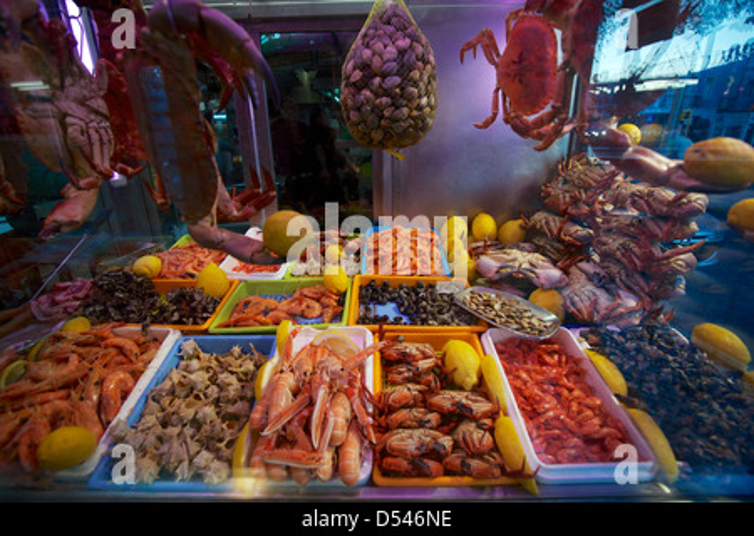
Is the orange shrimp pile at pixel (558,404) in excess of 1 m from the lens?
no

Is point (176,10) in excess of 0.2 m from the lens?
yes

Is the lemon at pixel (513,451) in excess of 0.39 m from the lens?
yes

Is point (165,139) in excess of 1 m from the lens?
no

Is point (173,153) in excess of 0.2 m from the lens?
yes

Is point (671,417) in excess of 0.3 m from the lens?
yes

